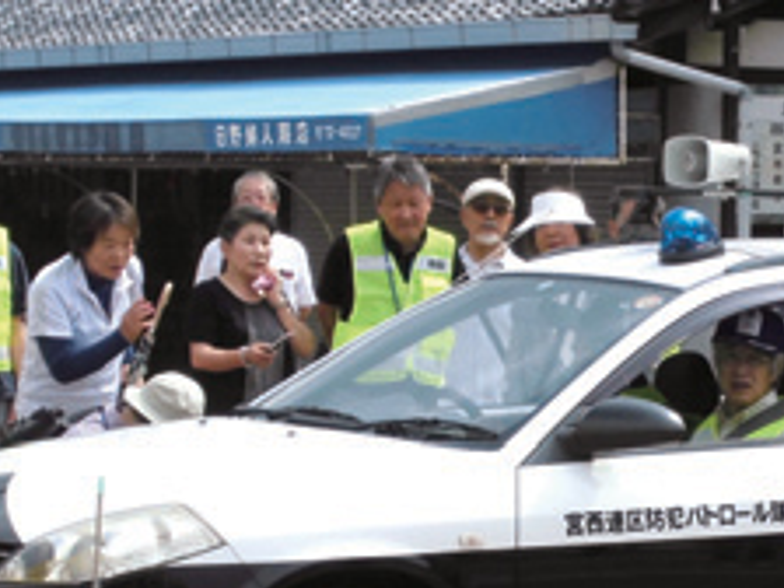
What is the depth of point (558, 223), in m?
19.138
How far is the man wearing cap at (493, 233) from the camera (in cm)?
1839.4
